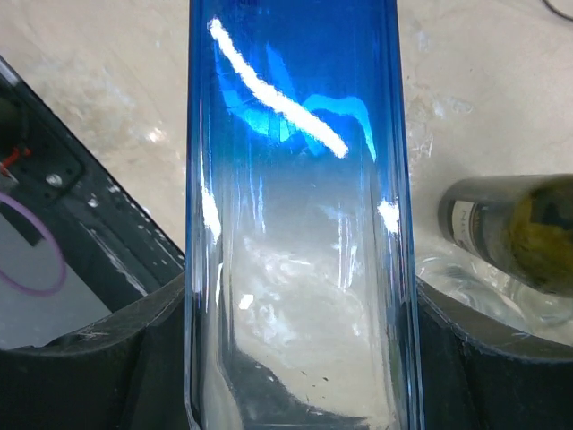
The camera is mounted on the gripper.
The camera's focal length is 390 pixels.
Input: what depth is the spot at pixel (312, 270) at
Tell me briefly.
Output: The camera is separated from the spot at pixel (312, 270) by 9.8 cm.
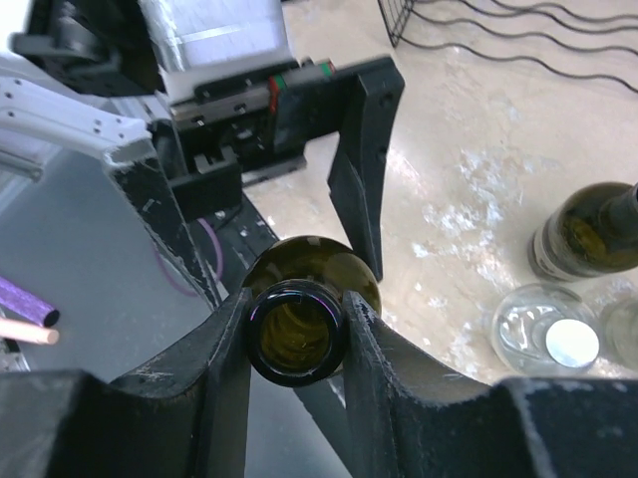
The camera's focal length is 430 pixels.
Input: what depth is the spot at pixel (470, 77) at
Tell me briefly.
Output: The camera is separated from the spot at pixel (470, 77) by 59.2 cm.
